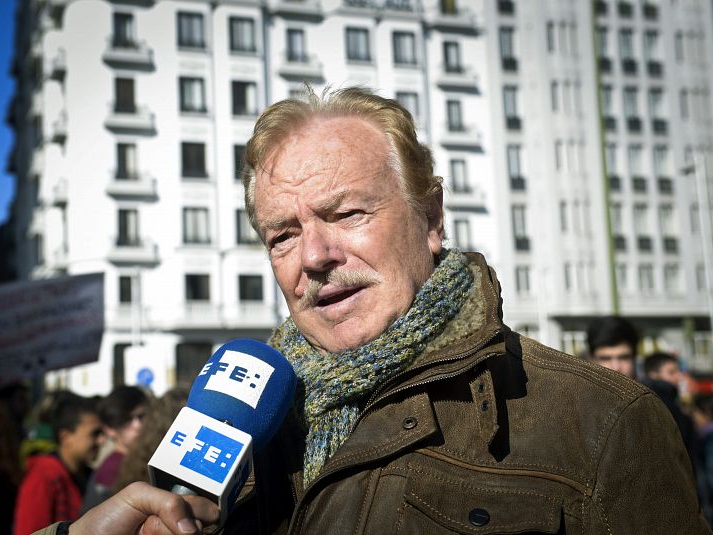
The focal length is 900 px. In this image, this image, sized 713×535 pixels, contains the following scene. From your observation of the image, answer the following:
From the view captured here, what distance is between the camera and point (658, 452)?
1961 millimetres

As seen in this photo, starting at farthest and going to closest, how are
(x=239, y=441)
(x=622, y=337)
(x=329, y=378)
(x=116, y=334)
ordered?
(x=116, y=334)
(x=622, y=337)
(x=329, y=378)
(x=239, y=441)

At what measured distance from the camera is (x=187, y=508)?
1.58 meters

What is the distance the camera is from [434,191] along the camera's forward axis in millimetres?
2455

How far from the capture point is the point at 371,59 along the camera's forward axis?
36.1 meters

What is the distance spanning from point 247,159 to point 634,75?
42.4 m

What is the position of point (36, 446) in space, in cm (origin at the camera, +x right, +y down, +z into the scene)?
(-241, 135, 672)

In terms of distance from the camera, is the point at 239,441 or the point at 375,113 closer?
the point at 239,441

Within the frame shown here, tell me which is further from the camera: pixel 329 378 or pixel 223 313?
pixel 223 313

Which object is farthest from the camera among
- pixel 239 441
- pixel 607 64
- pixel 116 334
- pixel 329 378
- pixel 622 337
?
pixel 607 64

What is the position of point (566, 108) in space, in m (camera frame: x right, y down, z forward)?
(9.21, -6.98, 39.68)

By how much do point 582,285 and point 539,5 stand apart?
1254 cm

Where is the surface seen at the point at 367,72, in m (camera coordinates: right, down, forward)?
(0.44, -7.75, 35.80)

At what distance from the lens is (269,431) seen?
1.91 m

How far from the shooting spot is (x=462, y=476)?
193 cm

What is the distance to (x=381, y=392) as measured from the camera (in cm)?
209

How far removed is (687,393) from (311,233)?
1799cm

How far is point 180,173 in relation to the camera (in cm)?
3317

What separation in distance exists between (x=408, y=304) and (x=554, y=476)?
0.56 m

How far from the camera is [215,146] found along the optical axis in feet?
110

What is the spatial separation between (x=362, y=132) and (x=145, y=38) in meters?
33.1

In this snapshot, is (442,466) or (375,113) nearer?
(442,466)

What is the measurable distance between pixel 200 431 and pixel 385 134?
1.00m
